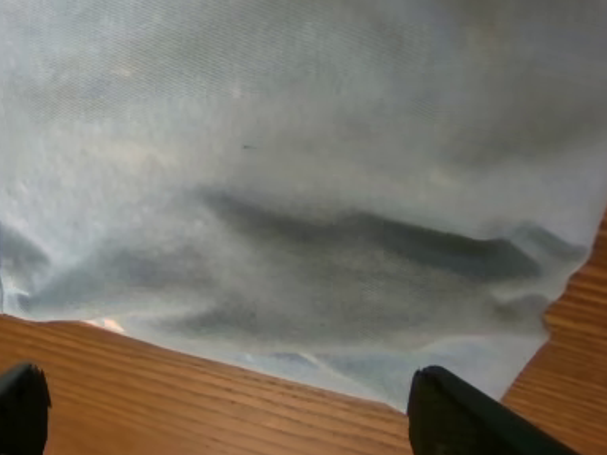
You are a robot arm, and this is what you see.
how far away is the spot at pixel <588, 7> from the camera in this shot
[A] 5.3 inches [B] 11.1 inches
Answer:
[A]
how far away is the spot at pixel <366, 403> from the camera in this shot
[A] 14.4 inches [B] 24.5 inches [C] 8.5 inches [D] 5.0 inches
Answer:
[C]
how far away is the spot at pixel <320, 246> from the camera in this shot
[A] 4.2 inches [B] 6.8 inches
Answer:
[B]
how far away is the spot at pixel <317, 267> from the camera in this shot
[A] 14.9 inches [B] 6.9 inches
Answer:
[B]
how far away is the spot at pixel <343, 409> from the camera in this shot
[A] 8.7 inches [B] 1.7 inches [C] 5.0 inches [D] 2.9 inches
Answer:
[A]
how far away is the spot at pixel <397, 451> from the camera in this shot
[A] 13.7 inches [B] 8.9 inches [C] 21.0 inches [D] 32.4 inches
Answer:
[B]
